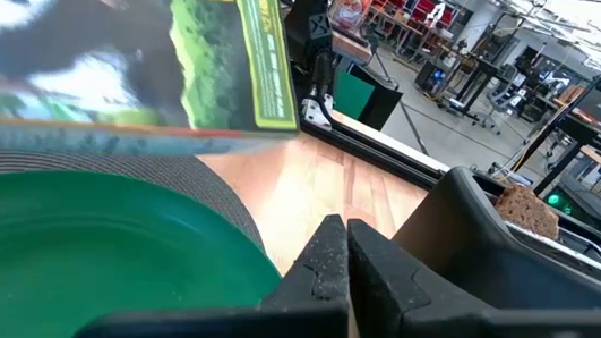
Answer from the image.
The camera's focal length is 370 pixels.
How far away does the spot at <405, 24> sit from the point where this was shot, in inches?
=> 197.1 inches
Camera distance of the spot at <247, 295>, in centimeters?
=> 27.4 centimeters
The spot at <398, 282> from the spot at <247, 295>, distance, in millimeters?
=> 227 millimeters
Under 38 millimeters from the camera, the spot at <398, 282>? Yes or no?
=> no
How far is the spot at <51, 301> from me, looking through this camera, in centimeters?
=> 22.2 centimeters
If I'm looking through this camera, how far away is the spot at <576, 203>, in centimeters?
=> 272.9 centimeters
